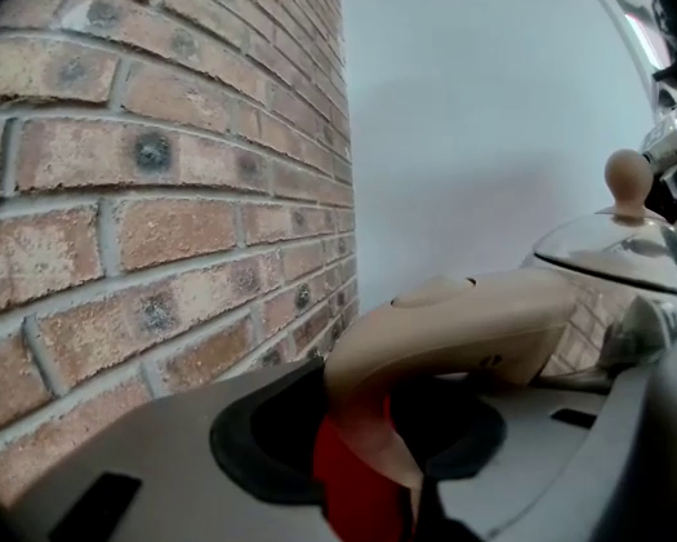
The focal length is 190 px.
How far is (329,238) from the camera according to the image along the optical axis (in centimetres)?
38.0

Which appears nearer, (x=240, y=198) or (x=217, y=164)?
(x=217, y=164)

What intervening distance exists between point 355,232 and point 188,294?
0.417 metres

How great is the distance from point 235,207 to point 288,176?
104 millimetres

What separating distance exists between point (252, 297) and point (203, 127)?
0.589ft

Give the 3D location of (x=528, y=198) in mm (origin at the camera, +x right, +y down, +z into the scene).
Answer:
(451, -174, 324)

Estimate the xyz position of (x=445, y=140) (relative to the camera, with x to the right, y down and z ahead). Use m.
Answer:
(0.250, -0.315, 0.367)

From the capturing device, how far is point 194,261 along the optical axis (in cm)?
15.0

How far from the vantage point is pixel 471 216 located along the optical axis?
391mm

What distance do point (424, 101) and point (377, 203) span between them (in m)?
0.294

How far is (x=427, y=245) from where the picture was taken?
449 mm

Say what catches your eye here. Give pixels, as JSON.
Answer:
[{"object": "kettle handle", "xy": [453, 325]}]

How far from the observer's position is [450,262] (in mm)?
437

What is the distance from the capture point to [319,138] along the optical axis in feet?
1.044

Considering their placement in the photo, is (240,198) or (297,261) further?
(297,261)

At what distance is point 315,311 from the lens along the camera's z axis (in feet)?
1.106

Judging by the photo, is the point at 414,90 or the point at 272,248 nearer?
the point at 272,248

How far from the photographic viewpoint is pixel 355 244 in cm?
51.0
